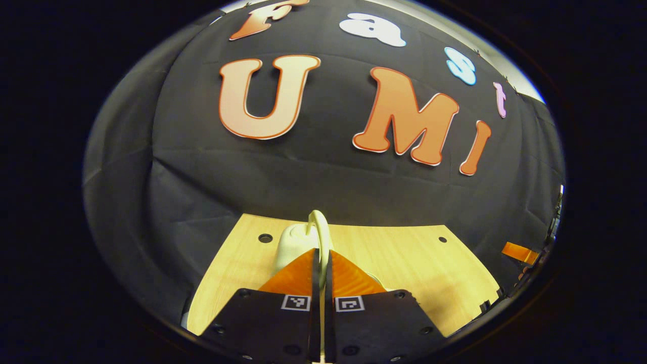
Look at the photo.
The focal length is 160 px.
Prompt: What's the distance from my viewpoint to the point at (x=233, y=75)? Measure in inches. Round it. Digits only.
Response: 14

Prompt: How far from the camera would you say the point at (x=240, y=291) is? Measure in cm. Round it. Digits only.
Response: 6

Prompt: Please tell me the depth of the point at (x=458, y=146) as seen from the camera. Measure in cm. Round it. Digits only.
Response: 50

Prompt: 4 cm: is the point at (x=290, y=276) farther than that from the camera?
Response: yes

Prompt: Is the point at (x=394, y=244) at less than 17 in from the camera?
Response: no

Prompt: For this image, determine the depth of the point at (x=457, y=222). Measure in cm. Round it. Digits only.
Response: 74

